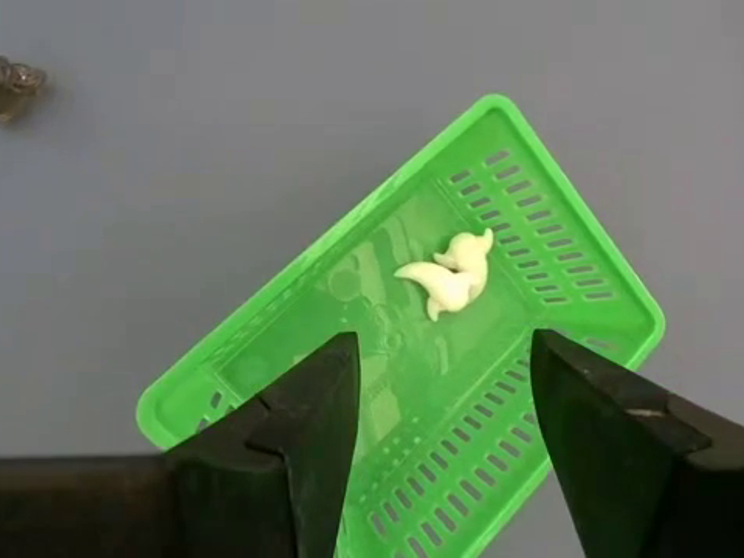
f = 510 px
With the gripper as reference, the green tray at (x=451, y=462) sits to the right.
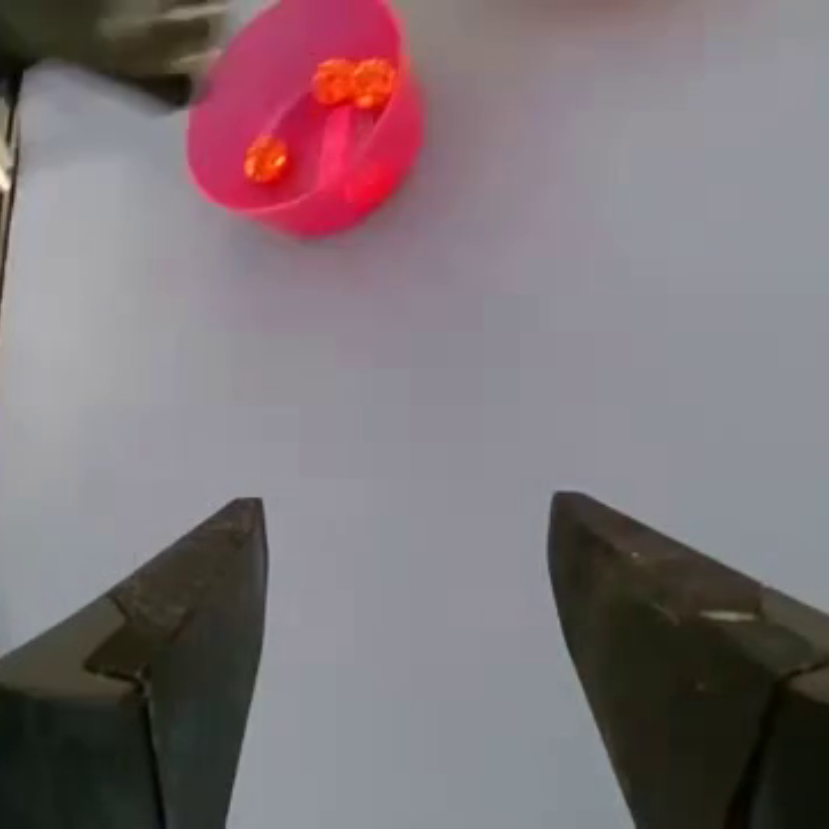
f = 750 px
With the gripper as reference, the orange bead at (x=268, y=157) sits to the left.
